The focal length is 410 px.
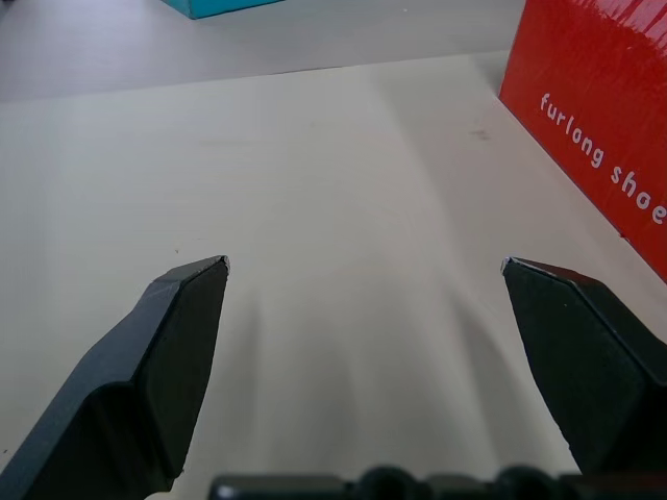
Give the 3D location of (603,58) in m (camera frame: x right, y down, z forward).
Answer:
(0.119, -0.084, 0.179)

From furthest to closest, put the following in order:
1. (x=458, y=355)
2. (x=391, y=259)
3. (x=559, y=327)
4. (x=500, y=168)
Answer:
(x=500, y=168), (x=391, y=259), (x=458, y=355), (x=559, y=327)

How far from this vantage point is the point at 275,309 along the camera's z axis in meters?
0.143

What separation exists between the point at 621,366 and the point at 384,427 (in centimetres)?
6.9

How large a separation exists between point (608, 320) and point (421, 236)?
0.104 metres

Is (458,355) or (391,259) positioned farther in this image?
(391,259)

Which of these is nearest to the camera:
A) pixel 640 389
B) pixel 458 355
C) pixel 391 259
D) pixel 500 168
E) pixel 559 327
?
pixel 640 389

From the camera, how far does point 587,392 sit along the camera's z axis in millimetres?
70

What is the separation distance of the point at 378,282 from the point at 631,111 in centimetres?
12.8

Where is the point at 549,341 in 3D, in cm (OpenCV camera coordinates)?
(4.4, 1.9, 8.3)

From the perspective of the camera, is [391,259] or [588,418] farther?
[391,259]

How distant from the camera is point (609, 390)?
0.065m

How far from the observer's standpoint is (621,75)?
0.171 metres

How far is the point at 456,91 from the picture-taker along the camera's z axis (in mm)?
265

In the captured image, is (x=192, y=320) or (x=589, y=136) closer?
(x=192, y=320)

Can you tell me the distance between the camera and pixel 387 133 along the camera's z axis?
227mm

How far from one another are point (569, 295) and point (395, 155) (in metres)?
0.149

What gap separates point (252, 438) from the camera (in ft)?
0.368

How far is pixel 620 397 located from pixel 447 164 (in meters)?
0.161

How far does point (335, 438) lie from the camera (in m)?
0.113

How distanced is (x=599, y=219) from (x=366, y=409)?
0.139m

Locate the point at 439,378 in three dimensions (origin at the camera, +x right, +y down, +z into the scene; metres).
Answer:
(0.033, 0.040, 0.126)

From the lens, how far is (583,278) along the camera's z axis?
7.9cm
